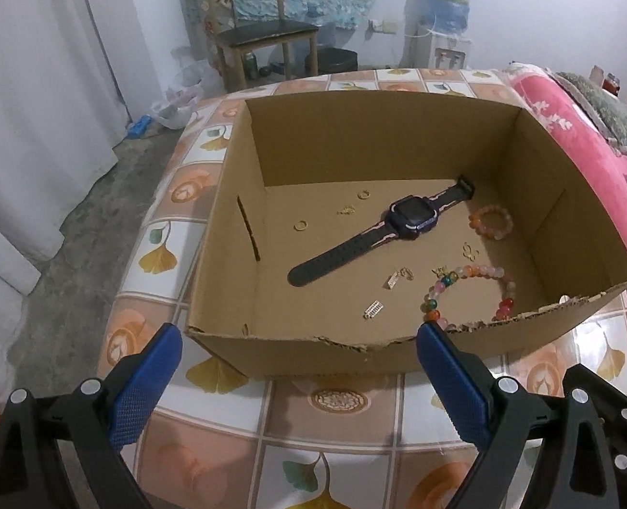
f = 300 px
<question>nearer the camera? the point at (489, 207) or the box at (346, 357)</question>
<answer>The box at (346, 357) is nearer.</answer>
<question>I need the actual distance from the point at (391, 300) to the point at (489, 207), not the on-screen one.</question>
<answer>Roughly 16.6 centimetres.</answer>
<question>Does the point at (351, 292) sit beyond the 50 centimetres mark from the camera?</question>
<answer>no</answer>
